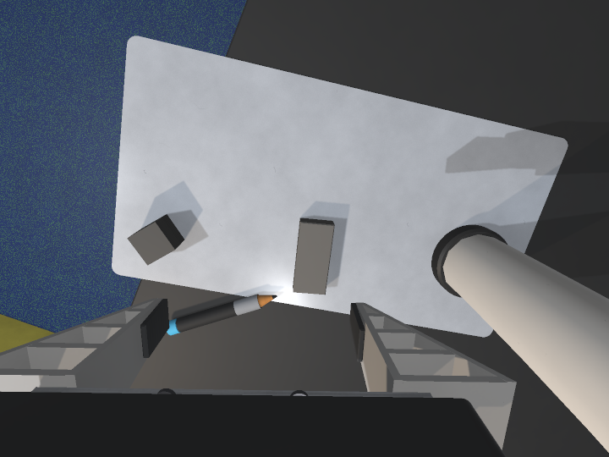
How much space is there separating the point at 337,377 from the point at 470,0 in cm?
46.9

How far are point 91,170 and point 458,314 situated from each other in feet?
3.818

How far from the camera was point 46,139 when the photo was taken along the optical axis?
109.1 cm

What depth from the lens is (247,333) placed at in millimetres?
444

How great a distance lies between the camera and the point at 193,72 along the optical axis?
35.5 cm

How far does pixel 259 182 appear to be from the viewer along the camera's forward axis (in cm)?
39.0

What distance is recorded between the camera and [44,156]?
110.5 centimetres

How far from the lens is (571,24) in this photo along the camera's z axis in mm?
360

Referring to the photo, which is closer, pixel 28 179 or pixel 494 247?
pixel 494 247

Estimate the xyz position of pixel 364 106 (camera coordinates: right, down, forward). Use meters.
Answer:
(0.066, -0.133, 0.372)

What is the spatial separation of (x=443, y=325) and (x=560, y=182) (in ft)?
0.733

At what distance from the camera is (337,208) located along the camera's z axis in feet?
1.321

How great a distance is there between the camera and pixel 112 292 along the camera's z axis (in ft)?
4.087

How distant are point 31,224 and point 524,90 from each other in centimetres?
141.6

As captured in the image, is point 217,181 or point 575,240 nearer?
point 217,181

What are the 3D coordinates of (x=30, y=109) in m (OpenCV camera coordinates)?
(-0.850, -0.369, 1.065)
